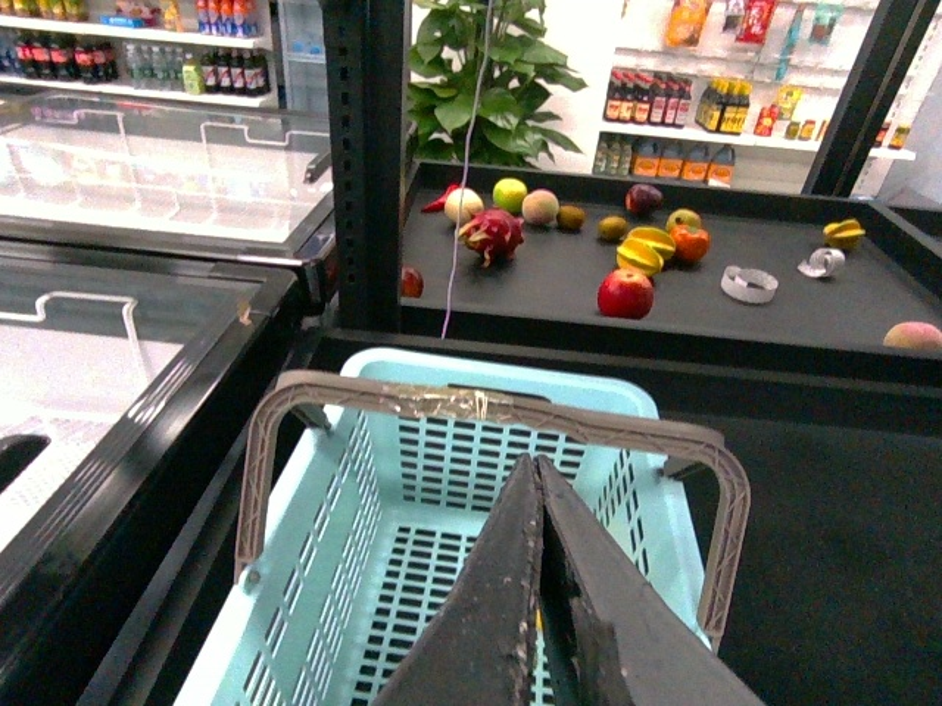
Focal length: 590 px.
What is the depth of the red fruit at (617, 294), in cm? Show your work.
True size ≈ 9.3 cm
Edge pixels: (598, 294), (652, 294)
Size in pixels = 652 − 598 = 54 px
Depth = focal length × true size ÷ size in pixels = 590 × 9.3 ÷ 54 = 101.6 cm
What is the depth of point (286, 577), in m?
0.39
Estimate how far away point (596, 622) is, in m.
0.06
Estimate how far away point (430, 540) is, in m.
0.63
